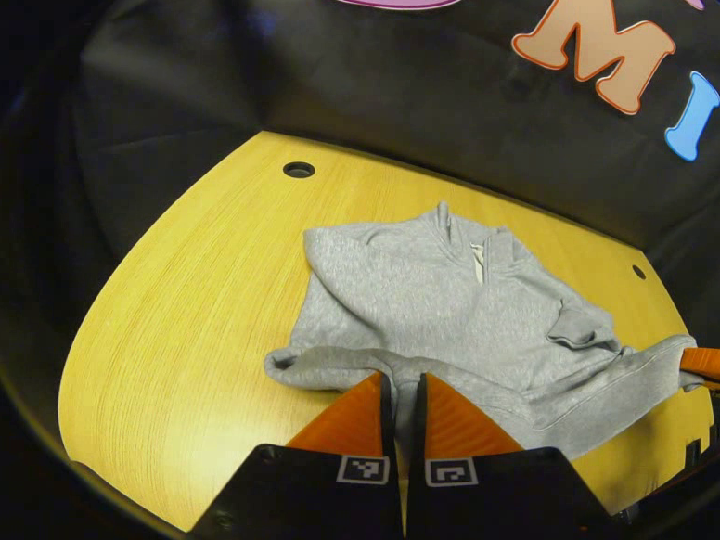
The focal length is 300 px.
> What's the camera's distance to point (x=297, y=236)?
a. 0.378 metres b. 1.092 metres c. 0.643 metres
a
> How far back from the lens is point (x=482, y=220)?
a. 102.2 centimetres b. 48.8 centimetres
b
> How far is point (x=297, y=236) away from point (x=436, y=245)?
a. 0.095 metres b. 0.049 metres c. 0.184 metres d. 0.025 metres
c
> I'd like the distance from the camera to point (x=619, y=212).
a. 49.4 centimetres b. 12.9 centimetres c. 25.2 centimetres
a
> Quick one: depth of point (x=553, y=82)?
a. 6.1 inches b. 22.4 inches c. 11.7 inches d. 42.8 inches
c
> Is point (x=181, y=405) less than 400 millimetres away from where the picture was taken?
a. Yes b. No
a
